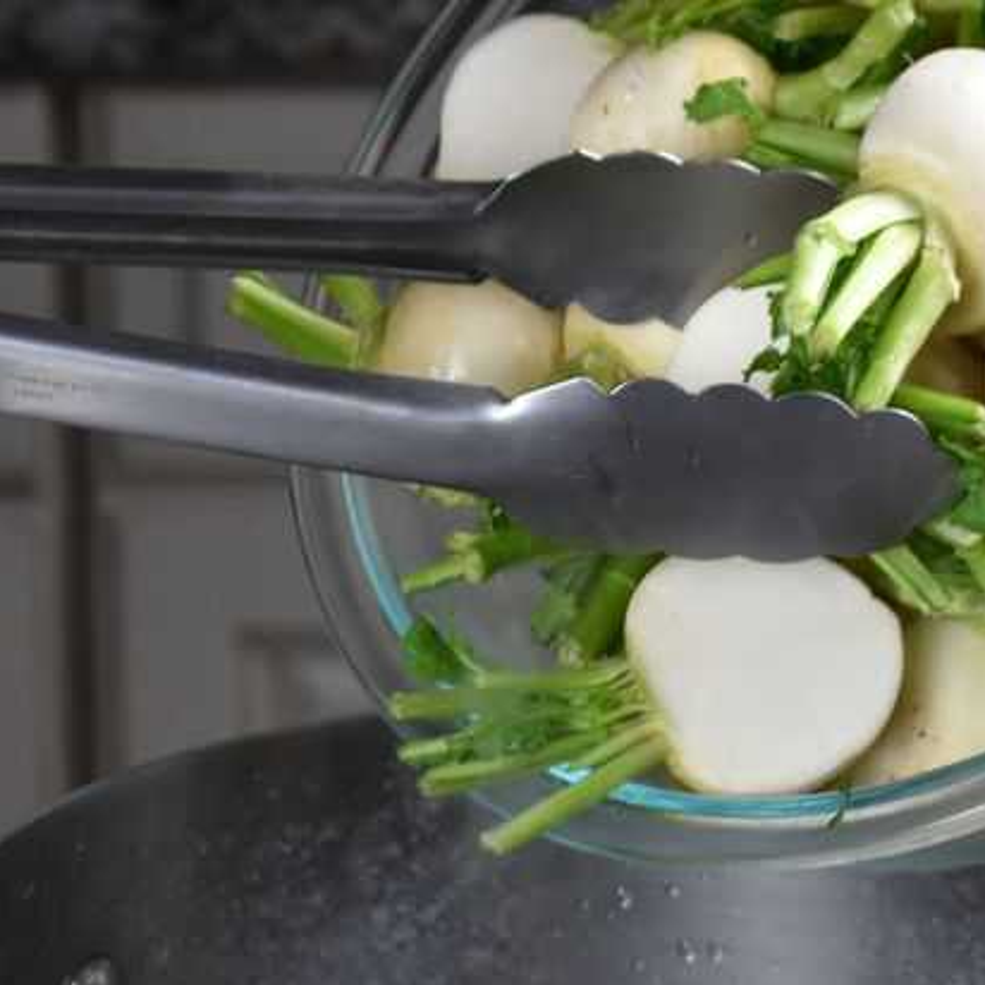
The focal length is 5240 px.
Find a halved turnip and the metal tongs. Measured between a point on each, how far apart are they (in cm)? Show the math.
Halved turnip: pixel (761, 670), depth ≈ 99.6 cm
Metal tongs: pixel (402, 419), depth ≈ 90.7 cm
Gap in the image plane ≈ 7.5 cm
Depth gap = 99.6 - 90.7 = 8.9 cm
Straight-line distance = sqrt(gap in the image plane^2 + depth gap^2) = sqrt(7.5^2 + 8.9^2) = 11.6 cm
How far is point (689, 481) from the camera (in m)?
0.938
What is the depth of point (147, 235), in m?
0.960
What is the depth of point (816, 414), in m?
0.941
